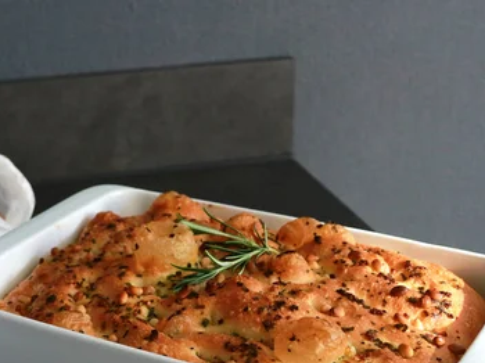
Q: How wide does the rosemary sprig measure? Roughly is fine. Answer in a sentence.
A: The rosemary sprig is roughly 0.04 meters across.
